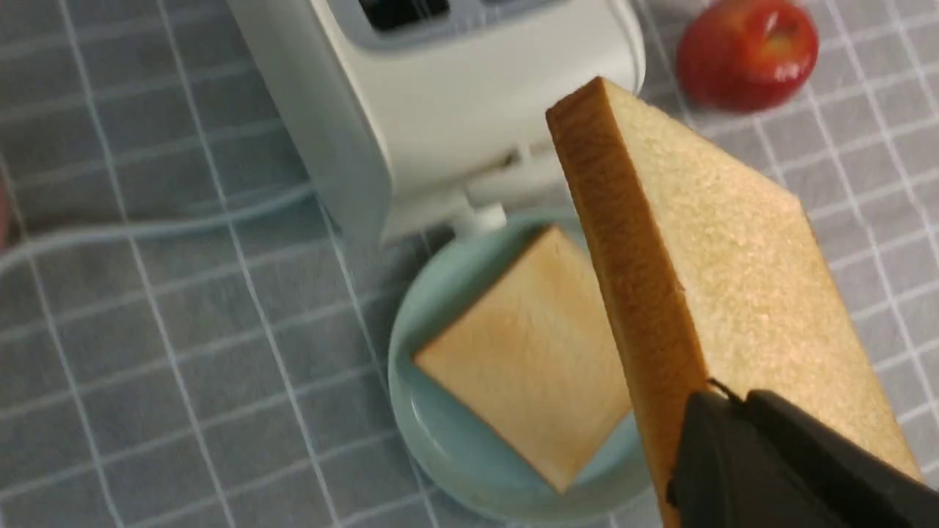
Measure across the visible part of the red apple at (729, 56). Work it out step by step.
Physical size: about 8.1 cm
Edges: (676, 56), (817, 56)
Apparent size = 817 - 676 = 141 px
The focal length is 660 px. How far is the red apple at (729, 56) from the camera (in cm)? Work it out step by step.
Distance from the camera = focal length * physical size / apparent size = 660 * 8.1 / 141 = 37.9 cm
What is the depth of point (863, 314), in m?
0.473
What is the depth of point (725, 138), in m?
0.466
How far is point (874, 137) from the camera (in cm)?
50.2
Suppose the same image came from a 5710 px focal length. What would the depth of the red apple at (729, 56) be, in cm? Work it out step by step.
Distance from the camera = focal length * physical size / apparent size = 5710 * 8.1 / 141 = 328.0 cm
